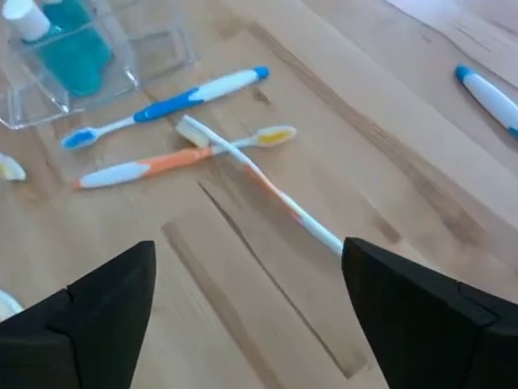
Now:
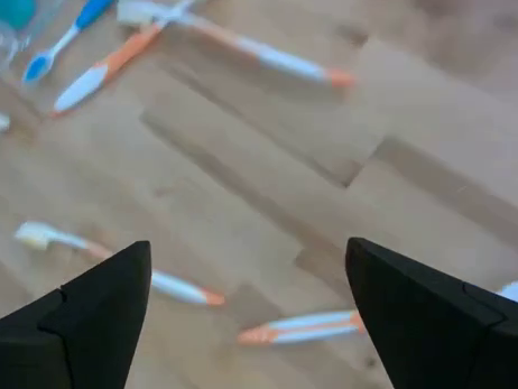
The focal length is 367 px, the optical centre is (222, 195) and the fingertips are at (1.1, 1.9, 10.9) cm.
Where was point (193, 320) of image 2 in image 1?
out of view
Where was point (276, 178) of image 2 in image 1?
[278, 341]
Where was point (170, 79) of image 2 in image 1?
[208, 201]
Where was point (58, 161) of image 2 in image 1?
[59, 235]
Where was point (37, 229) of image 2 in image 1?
[3, 298]
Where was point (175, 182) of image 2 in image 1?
[173, 303]
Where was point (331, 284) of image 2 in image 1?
out of view
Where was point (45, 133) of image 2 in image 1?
[58, 201]
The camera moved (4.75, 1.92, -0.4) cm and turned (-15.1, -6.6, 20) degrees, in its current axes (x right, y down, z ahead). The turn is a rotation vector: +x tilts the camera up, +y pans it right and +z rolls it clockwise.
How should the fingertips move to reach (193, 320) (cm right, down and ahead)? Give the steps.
In image 1: out of view, so can't triangulate
Depth by eye ≈ 26.1 cm
Right of the camera = (x - centre x) × depth / focal length = (193 - 222) × 26.1 / 367 = -2.1 cm
Down from the camera = (y - centre y) × depth / focal length = (320 - 195) × 26.1 / 367 = 8.9 cm
Offset = (right, down, depth) - fingertips = (-2.1, 8.9, 26.1) - (1.1, 1.9, 10.9) = (-3.2, 7.0, 15.2) cm
Between the fingers? no
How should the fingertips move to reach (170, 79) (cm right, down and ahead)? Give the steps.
In image 1: (208, 201)
Lens distortion: small
Corrected for the turn = (208, 201) rotated by (15.1, 6.6, -20) degrees = (236, 101)
Shift in x = 236 - 170 = 66 px
Pixels from centre = 236 - 222 = 14 px
Depth = (focal length × move right - pixels from centre × move ahead) / shift = (367 × 4.75 - 14 × (-0.4)) / 66 = (1743.25 - (-5.6)) / 66 = 1748.85 / 66 = 26.5 cm
Right of the camera = (x - centre x) × depth / focal length = (170 - 222) × 26.5 / 367 = -3.8 cm
Down from the camera = (y - centre y) × depth / focal length = (79 - 195) × 26.5 / 367 = -8.4 cm
Offset = (right, down, depth) - fingertips = (-3.8, -8.4, 26.5) - (1.1, 1.9, 10.9) = (-4.9, -10.3, 15.6) cm
Between the fingers? no
